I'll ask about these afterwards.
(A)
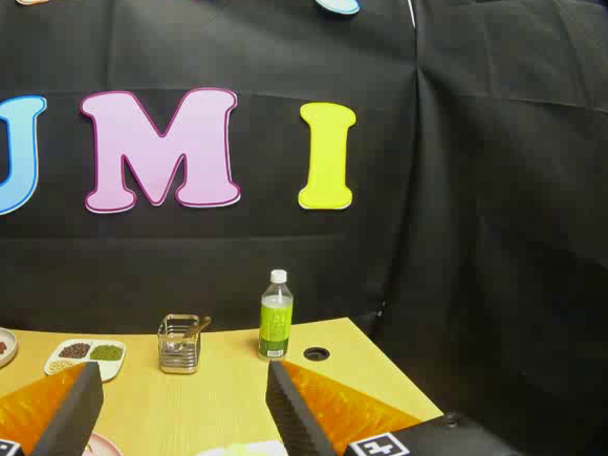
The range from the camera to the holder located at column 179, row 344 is 0.592m.
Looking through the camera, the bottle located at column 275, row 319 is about 0.642m away.
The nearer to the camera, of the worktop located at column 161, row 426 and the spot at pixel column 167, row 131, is the worktop located at column 161, row 426.
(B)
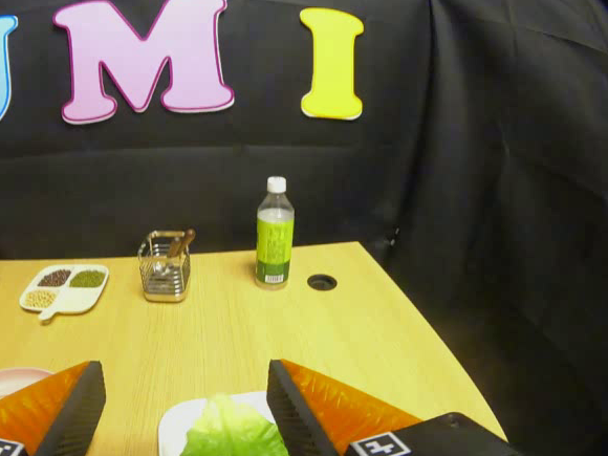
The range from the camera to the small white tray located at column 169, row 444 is 0.280m.
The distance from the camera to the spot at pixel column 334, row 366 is 0.441m.
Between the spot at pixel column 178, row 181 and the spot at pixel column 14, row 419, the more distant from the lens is the spot at pixel column 178, row 181.
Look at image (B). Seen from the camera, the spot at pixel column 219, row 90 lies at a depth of 0.662m.
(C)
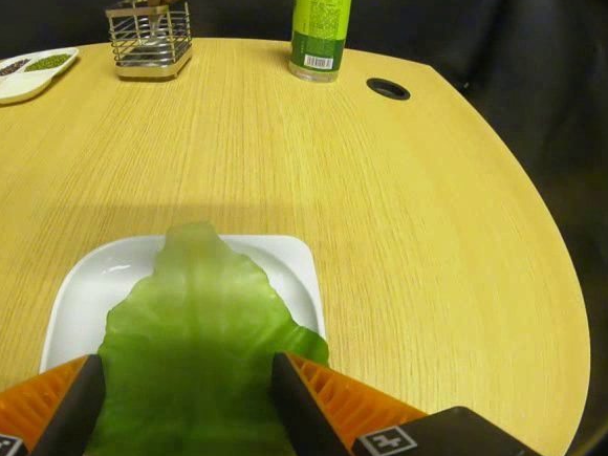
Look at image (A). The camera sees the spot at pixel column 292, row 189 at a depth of 0.877m.
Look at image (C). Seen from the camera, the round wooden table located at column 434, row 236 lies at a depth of 0.242m.
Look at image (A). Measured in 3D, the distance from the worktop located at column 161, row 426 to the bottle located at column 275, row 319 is 0.309m.
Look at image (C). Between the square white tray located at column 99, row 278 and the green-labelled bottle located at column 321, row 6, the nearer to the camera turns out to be the square white tray.
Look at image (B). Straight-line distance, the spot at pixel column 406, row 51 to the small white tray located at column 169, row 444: 1.024m.
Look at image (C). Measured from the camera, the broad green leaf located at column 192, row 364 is 0.131m away.
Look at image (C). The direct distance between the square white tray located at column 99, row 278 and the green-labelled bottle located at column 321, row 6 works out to 0.351m.
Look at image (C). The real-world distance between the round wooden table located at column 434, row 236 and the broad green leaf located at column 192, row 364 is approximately 0.190m.
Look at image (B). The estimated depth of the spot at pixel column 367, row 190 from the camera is 0.916m.
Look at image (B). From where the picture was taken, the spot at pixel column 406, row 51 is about 0.774m away.
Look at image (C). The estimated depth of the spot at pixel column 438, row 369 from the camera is 0.175m.
